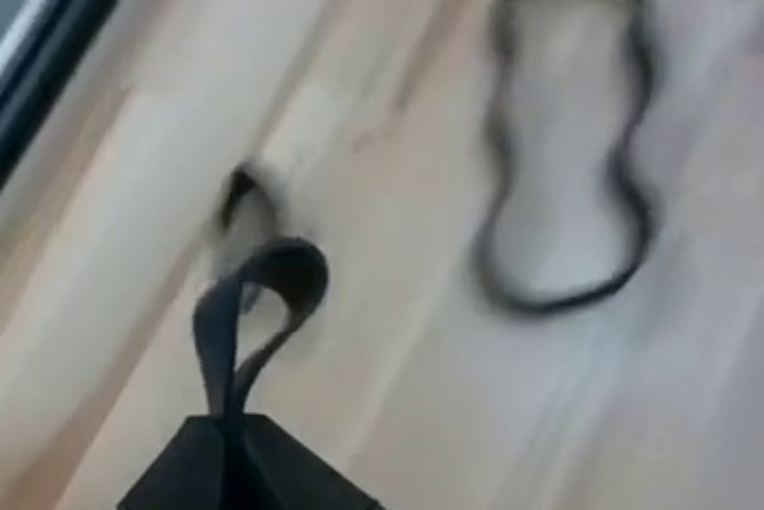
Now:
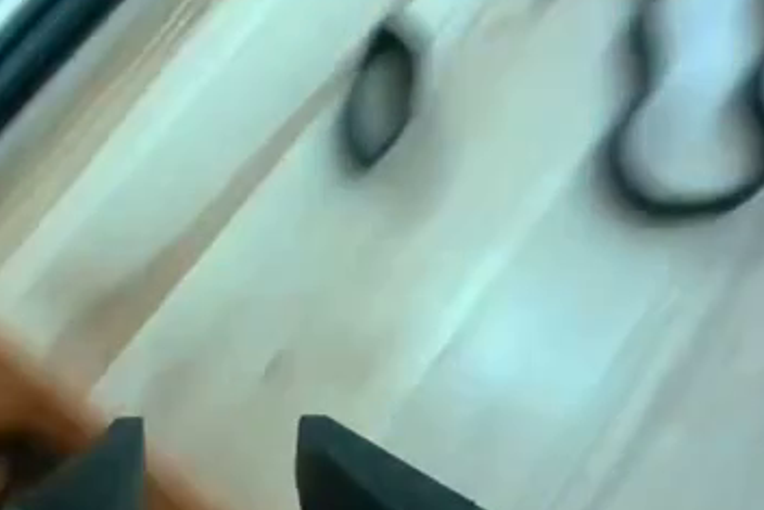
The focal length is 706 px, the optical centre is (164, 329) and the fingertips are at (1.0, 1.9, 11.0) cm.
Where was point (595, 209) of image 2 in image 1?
[474, 317]
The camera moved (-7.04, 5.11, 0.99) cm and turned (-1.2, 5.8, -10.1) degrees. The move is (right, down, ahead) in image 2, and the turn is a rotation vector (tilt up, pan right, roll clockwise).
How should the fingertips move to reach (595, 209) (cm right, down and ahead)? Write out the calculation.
In image 1: (474, 317)
Lens distortion: small
Without the rotation = (474, 317) rotated by (1.2, -5.8, 10.1) degrees = (391, 349)
Parallax in x = 391 - 595 = -204 px
Pixels from centre = 391 - 164 = 227 px
Depth = (focal length * move right - pixels from centre * move ahead) / parallax = (706 * (-7.04) - 227 * 0.99) / (-204) = (-4970.24 - 224.73) / (-204) = -5194.97 / (-204) = 25.5 cm
Right of the camera: about 15.8 cm
Down from the camera: about -4.4 cm
From the fingertips = (right, down, depth) - fingertips = (15.8, -4.4, 25.5) - (1.0, 1.9, 11.0) = (14.8, -6.3, 14.5) cm
Would the fingertips close on that exact spot? no
